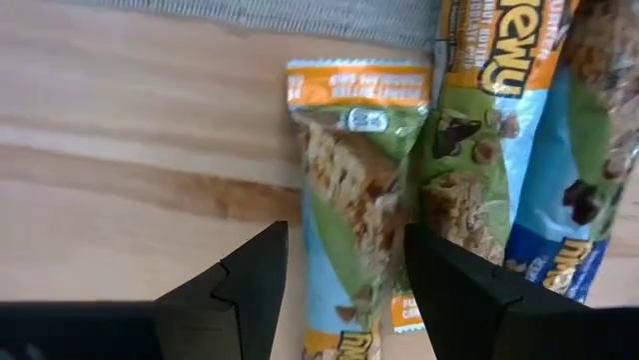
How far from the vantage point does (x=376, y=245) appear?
0.096 meters

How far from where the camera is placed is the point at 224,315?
0.174 feet

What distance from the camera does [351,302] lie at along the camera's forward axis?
10.2 cm

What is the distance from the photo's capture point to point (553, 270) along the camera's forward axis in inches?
4.00

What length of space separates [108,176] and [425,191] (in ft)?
0.339

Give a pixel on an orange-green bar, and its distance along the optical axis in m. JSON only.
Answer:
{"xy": [350, 171], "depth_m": 0.091}

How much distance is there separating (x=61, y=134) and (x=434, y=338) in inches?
4.97

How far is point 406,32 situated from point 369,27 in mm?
11

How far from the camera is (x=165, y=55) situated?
0.094 meters

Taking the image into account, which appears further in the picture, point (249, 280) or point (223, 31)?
point (223, 31)

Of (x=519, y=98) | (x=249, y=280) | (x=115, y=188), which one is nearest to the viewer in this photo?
(x=249, y=280)

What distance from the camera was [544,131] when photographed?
0.309 ft

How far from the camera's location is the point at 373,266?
0.321ft

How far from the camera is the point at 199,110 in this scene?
101mm

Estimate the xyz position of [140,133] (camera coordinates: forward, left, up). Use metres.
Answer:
(0.102, 0.058, 0.016)

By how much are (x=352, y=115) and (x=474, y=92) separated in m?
0.033

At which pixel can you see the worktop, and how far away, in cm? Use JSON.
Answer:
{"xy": [119, 150], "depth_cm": 10.4}

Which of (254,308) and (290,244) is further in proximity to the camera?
(290,244)

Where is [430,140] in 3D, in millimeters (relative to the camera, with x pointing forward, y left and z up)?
(96, -32, 13)
